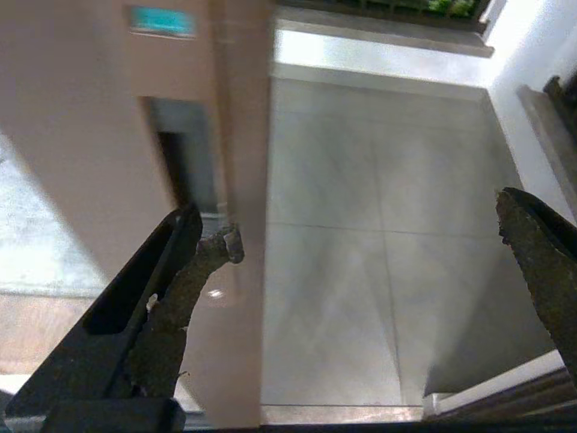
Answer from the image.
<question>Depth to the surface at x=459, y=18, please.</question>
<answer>The camera is 1.68 m from the surface at x=459, y=18.</answer>
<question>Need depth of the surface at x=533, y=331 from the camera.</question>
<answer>1.17 m, roughly.</answer>
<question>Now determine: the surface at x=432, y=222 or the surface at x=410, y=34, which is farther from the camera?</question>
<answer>The farther one is the surface at x=410, y=34.</answer>
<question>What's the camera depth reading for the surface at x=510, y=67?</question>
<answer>1.60 m, roughly.</answer>
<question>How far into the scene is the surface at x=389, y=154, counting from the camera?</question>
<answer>About 1.52 m.</answer>
